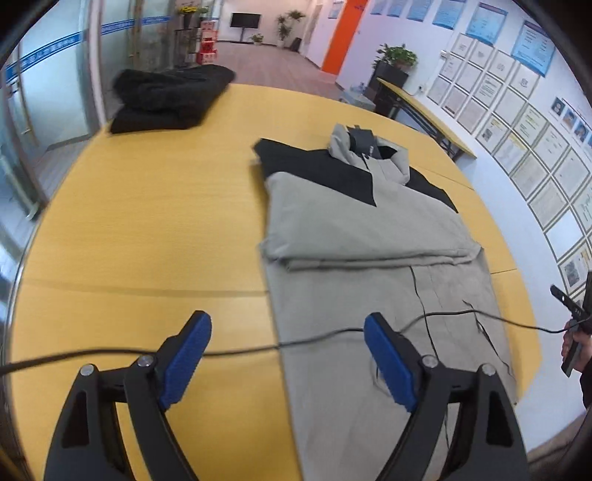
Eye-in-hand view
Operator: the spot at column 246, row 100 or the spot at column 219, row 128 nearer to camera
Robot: the spot at column 219, row 128
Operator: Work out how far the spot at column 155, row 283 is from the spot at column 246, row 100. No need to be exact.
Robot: 59 cm
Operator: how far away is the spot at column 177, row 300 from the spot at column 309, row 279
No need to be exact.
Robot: 16 cm
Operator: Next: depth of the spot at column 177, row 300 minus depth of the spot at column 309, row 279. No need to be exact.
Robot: -5 cm
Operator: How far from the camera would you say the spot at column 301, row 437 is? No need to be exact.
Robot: 18 cm
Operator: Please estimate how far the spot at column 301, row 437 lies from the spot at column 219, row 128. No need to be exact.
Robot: 56 cm
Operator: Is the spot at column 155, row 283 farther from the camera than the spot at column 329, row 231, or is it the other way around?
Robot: the spot at column 329, row 231
